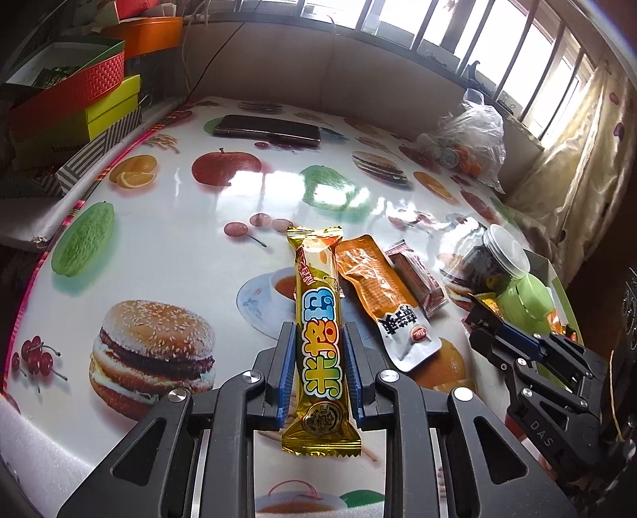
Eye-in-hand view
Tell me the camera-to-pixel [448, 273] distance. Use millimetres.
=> 239
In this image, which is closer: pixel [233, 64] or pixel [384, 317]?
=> pixel [384, 317]
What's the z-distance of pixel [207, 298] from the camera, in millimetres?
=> 157
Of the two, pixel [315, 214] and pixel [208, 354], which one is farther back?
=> pixel [315, 214]
